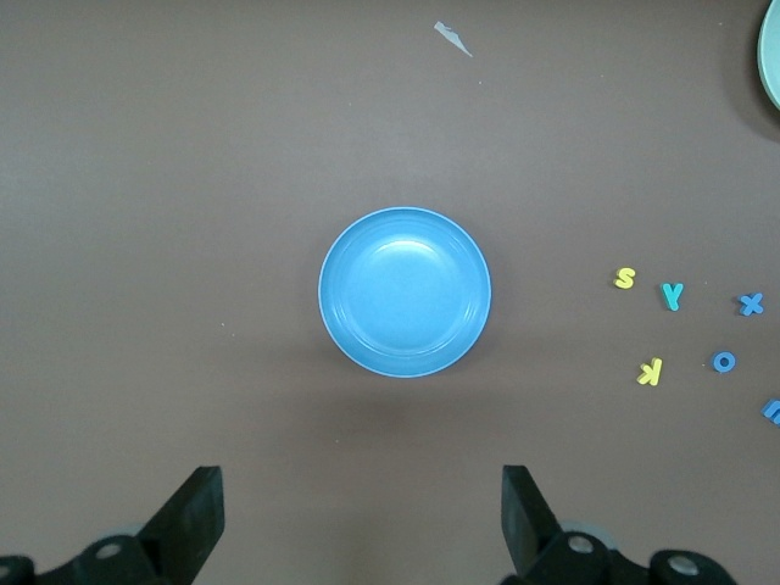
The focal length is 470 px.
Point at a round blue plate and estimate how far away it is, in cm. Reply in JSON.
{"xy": [405, 277], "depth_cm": 56.0}
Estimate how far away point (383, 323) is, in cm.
56.6
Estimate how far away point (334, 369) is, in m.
0.583
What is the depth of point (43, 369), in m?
0.593
